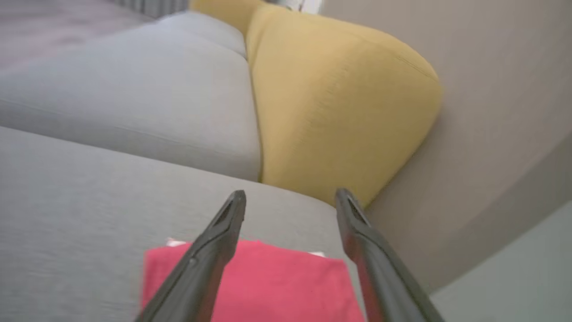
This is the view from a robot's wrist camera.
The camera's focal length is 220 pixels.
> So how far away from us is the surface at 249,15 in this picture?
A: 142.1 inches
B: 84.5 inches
B
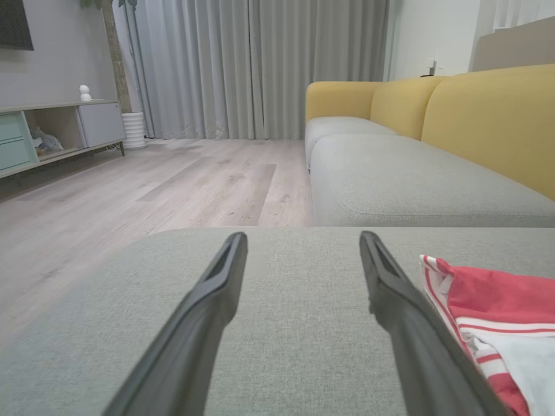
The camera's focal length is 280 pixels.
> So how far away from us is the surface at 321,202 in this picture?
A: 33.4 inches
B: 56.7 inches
A
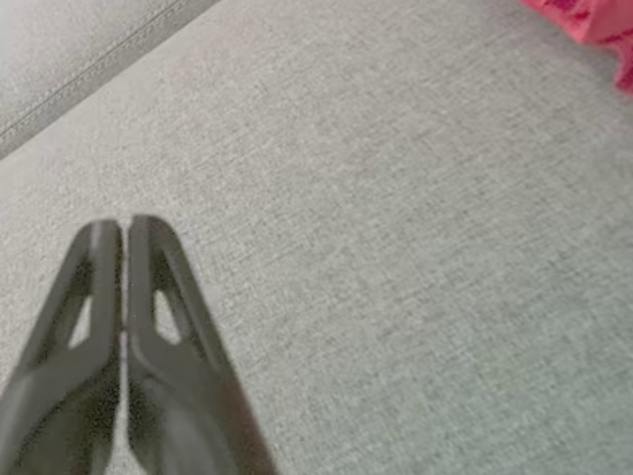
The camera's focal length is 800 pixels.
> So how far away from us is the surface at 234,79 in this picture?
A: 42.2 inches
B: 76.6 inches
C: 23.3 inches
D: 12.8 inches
D
